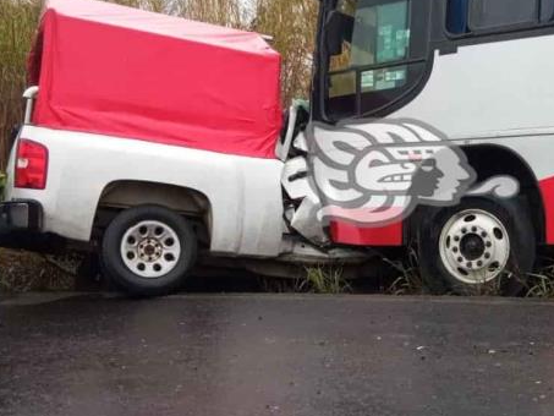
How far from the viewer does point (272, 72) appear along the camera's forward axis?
810 cm

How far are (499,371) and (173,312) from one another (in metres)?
2.85

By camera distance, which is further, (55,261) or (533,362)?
(55,261)

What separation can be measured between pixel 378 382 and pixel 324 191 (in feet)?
10.9

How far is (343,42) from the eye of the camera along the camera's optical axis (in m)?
8.31

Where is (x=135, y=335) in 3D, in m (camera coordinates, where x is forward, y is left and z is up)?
(6.36, 0.97, -0.87)

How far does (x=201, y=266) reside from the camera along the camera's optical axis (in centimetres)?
849

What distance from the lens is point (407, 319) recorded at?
21.1 ft

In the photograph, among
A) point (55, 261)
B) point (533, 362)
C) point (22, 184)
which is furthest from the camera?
point (55, 261)

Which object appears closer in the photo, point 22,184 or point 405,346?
point 405,346

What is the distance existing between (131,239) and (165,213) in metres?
0.35

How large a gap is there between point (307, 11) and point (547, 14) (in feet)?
16.2

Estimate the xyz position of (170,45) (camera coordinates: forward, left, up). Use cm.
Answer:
(770, 89, 135)

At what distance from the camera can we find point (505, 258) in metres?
7.38

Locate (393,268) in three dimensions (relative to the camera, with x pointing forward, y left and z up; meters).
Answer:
(8.54, -1.06, -0.55)

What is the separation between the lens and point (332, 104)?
8.41m

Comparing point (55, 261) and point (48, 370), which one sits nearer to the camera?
point (48, 370)

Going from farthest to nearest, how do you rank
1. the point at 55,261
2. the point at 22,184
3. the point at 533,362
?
the point at 55,261
the point at 22,184
the point at 533,362

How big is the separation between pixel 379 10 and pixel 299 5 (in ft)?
12.3

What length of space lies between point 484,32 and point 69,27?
3.34 m

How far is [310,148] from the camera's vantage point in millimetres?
8389

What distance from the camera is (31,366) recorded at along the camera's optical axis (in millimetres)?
5664

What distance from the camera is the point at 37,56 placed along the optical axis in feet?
27.4
